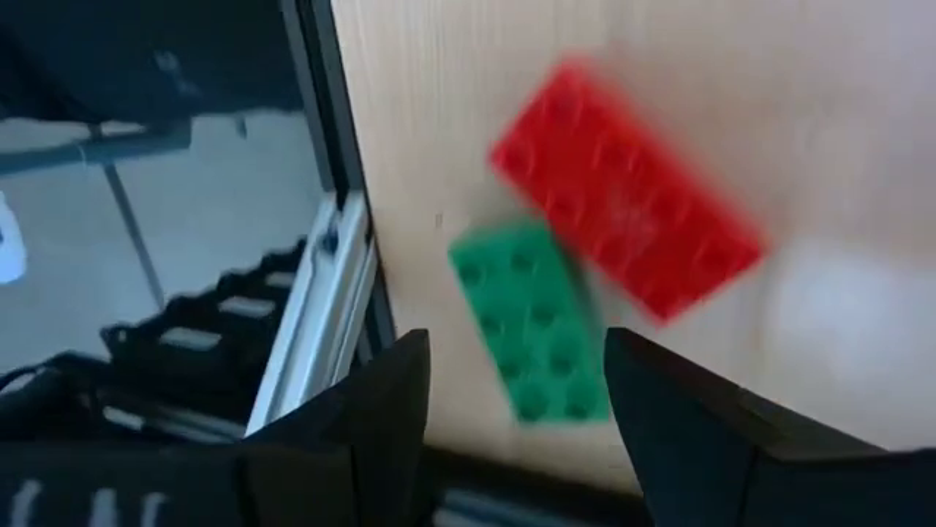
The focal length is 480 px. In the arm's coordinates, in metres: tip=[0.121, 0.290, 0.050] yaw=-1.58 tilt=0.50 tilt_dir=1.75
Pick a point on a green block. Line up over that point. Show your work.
Green block: at (537, 327)
Going straight down, the gripper lands at: (561, 290)
Error right in the image ≈ -0.006 m
Error up in the image ≈ -0.013 m
Image right, in the arm's axes = (cos(yaw), sin(yaw)) = (cos(-1.58), sin(-1.58)) = (-0.009, -1.000)
Image up, in the arm's axes = (-sin(yaw), cos(yaw)) = (1.000, -0.009)
Move = error right × image right + error up × image up = -0.006 × (-0.009, -1.000) + (-0.013) × (1.000, -0.009) = (-0.013, 0.006) m
New position = tip + move = (0.121, 0.290) + (-0.013, 0.006) = (0.108, 0.296) m
Length of the move = √((-0.013)² + 0.006²) = 0.014 m
Already lined up (within 0.02 m)? 0.014 < 0.02, so yes
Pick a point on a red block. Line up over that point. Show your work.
Red block: at (619, 196)
Going straight down, the gripper lands at: (561, 290)
Error right in the image ≈ 0.013 m
Error up in the image ≈ 0.029 m
Image right, in the arm's axes = (cos(yaw), sin(yaw)) = (cos(-1.58), sin(-1.58)) = (-0.009, -1.000)
Image up, in the arm's axes = (-sin(yaw), cos(yaw)) = (1.000, -0.009)
Move = error right × image right + error up × image up = 0.013 × (-0.009, -1.000) + 0.029 × (1.000, -0.009) = (0.029, -0.013) m
New position = tip + move = (0.121, 0.290) + (0.029, -0.013) = (0.150, 0.277) m
Length of the move = √(0.029² + (-0.013)²) = 0.032 m
Already lined up (within 0.02 m)? 0.032 ≥ 0.02, so no
